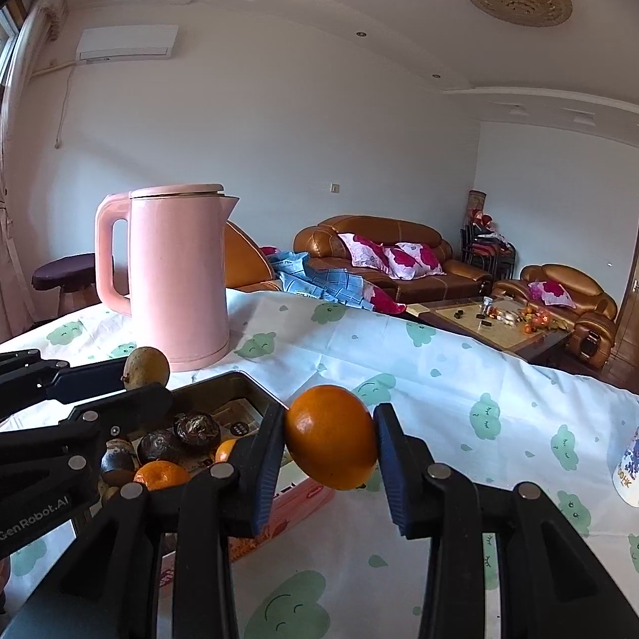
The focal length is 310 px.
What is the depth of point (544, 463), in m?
0.26
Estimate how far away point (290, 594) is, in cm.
14.3
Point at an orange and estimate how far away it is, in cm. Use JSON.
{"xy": [330, 438], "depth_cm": 10.0}
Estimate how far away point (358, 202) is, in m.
2.99
